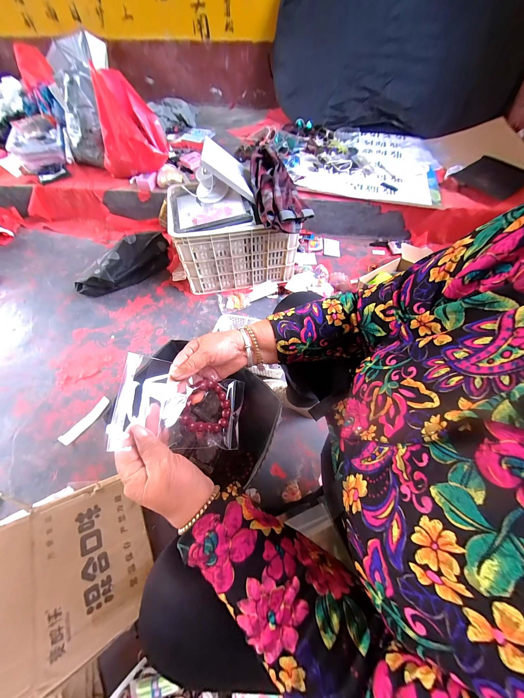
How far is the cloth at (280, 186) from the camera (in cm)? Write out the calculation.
Opposite edges: (251, 155), (298, 232)
Real size ≈ 32.9 cm
Size in the image = √((298 − 251)² + (232 − 155)²) = 90 px
Focal length ≈ 230 px
Depth = focal length × real size ÷ size in the image = 230 × 32.9 ÷ 90 = 84.1 cm
